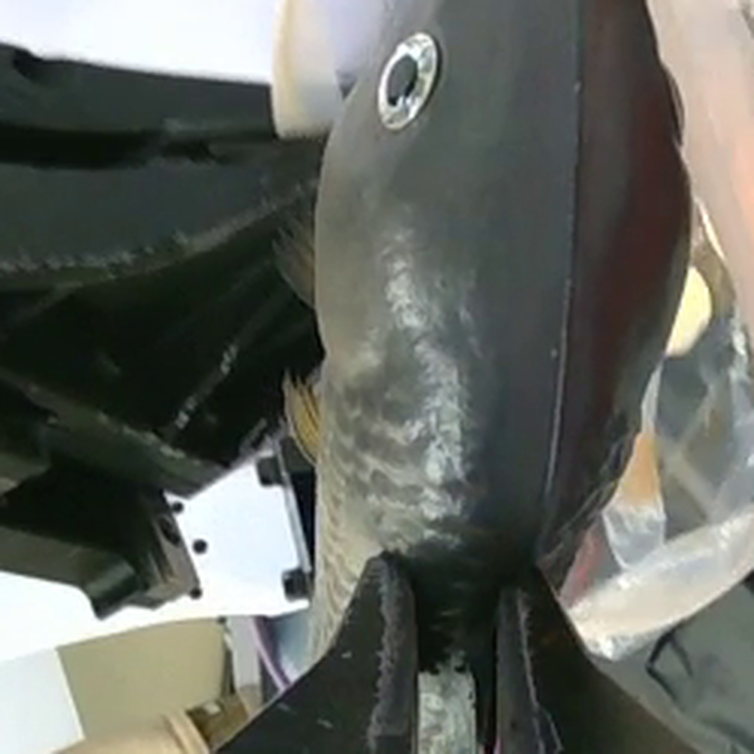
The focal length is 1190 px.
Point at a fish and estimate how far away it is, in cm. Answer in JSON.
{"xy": [498, 264], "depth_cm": 11.9}
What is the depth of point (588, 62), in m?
0.116
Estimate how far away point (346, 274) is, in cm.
13.1
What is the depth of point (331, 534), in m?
0.146
